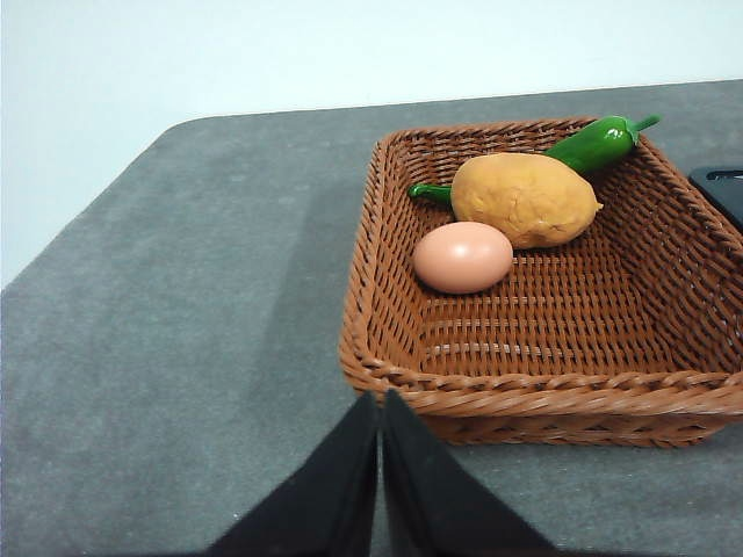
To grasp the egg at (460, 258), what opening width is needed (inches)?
2.3in.
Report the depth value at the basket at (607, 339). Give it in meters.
0.286m.
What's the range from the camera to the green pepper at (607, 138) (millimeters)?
362mm.
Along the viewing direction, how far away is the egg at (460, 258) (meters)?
0.302m.
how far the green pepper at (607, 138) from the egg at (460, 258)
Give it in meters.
0.150m.
